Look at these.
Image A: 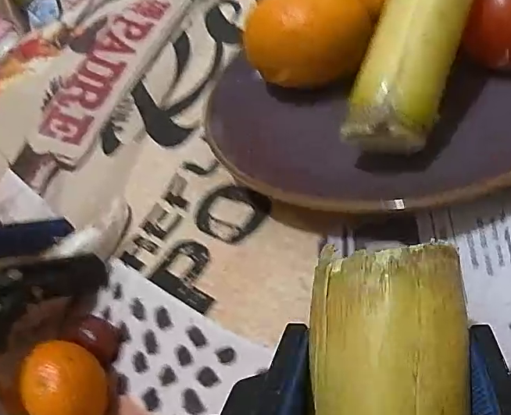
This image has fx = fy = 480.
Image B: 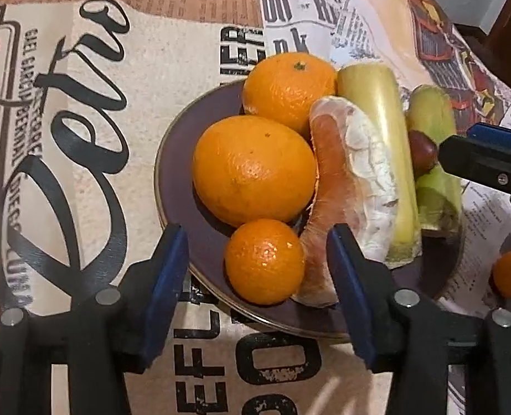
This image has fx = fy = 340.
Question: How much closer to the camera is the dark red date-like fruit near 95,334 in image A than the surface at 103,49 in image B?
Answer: 3.4 centimetres

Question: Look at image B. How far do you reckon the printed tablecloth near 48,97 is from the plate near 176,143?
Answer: 10.2 centimetres

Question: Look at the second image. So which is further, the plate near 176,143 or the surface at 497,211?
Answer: the surface at 497,211

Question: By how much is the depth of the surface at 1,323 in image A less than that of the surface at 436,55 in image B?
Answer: 15.9 centimetres

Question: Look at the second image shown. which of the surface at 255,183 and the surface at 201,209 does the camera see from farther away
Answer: the surface at 201,209

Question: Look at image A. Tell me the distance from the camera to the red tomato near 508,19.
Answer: 17.5 centimetres

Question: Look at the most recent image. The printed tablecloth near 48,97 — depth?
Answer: 19.3 centimetres

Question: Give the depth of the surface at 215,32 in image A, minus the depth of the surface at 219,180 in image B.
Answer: 16.3 centimetres

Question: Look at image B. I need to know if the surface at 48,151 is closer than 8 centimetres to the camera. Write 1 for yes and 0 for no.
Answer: 0

